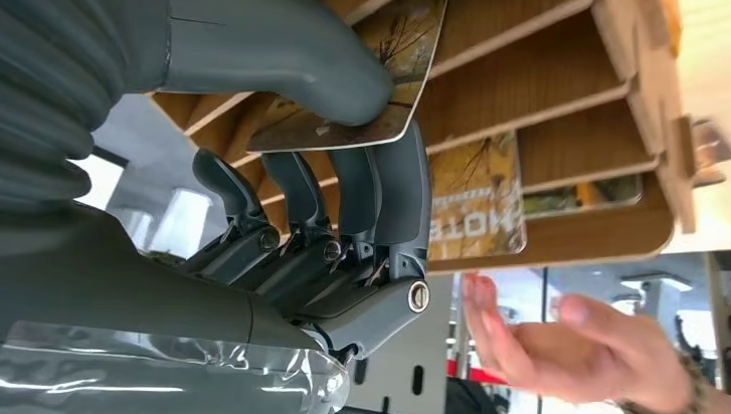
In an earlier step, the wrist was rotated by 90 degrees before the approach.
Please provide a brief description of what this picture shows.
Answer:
A dark grey robotic hand grips a thin card in front of a slotted wooden rack, with a person's hand nearby and an indoor space in the background.
I want to know how far the rack at pixel (x=563, y=88) is from the camera. Measure in m. Just the number.
Answer:
0.124
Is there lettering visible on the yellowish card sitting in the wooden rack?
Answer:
Yes, large pale lettering is visible on that card.
Not the pixel distance, the real one: how far is the rack at pixel (x=563, y=88) from pixel (x=448, y=235)? Measure in m. Just the number.
Answer:
0.067
From the camera, how far is pixel (x=184, y=228)? Measure in m. Just the number.
Answer:
2.469
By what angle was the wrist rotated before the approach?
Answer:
The wrist was rotated by 90 degrees.
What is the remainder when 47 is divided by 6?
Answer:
The remainder is 5.
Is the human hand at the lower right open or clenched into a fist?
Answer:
The human hand is open.
